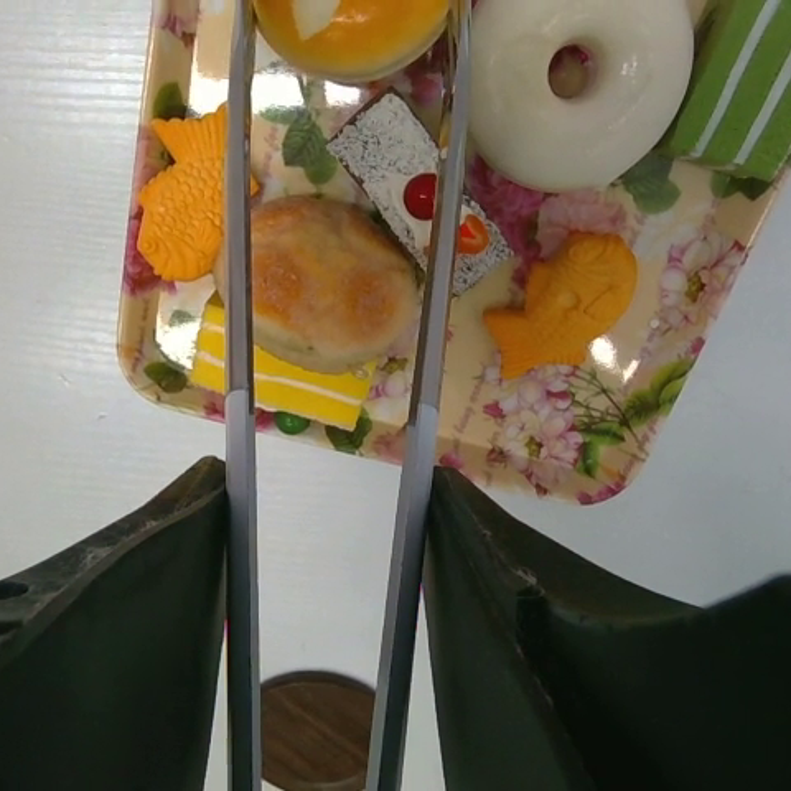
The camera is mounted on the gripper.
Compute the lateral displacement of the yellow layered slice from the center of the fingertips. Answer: 1.7cm to the left
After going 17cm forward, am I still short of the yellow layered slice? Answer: No
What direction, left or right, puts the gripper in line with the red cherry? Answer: Right
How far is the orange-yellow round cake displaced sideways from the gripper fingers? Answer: 0.5cm to the right
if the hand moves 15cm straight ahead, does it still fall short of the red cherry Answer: No
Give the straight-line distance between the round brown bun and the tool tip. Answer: Roughly 6.9cm
